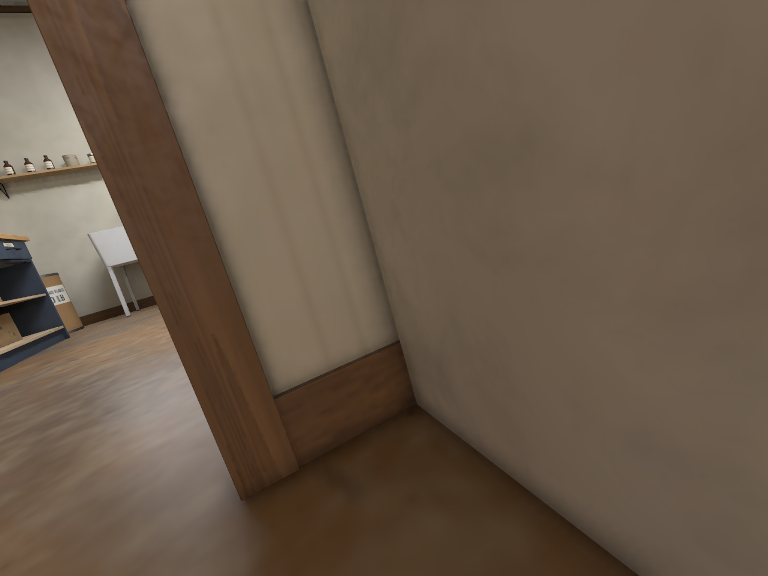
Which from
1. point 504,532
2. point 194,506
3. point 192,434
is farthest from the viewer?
point 192,434

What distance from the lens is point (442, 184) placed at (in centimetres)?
30.1

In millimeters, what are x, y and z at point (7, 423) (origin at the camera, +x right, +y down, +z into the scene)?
(-1154, 415, 1011)

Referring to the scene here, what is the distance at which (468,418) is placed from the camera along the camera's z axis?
1.316 feet

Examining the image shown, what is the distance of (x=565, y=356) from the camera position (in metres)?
0.242

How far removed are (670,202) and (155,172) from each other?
0.448 metres

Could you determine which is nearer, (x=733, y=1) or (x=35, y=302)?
(x=733, y=1)

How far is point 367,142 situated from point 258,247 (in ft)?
0.631

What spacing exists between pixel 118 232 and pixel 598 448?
4105mm

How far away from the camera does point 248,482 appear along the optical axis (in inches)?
17.06

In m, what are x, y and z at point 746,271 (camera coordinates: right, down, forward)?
(0.156, -0.007, 0.142)

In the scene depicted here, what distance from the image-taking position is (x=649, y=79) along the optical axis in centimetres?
14.9

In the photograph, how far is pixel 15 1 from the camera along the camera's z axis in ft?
10.390

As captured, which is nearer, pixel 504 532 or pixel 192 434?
pixel 504 532

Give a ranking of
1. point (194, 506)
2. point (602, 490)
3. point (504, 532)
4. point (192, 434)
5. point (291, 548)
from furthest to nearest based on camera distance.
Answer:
point (192, 434)
point (194, 506)
point (291, 548)
point (504, 532)
point (602, 490)

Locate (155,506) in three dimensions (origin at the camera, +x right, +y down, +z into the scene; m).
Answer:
(-0.323, 0.309, 0.467)

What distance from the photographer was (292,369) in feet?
1.522

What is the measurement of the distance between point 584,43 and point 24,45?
5314mm

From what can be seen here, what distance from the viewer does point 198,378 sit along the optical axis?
0.398 meters

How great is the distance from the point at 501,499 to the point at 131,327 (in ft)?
9.565

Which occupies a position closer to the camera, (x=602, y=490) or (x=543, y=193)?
(x=543, y=193)

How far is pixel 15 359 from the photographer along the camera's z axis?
7.241 ft

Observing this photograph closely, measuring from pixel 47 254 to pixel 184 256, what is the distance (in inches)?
178.53
